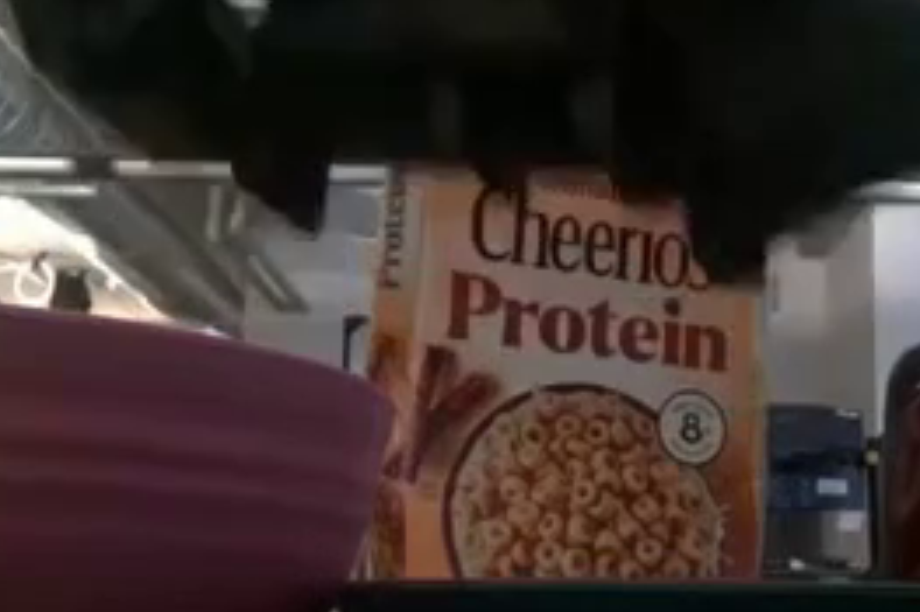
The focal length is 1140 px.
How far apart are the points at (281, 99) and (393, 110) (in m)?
0.037
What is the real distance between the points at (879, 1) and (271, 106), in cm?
17.2
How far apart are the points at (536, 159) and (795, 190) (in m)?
0.071
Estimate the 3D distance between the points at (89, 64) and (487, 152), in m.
0.115
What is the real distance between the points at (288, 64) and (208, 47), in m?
0.024
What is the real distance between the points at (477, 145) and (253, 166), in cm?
7.0
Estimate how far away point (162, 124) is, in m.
0.334
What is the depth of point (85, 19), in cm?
31.5
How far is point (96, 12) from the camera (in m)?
0.314
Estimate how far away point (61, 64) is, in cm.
31.9
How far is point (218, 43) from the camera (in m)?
0.329
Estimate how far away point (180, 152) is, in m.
0.353
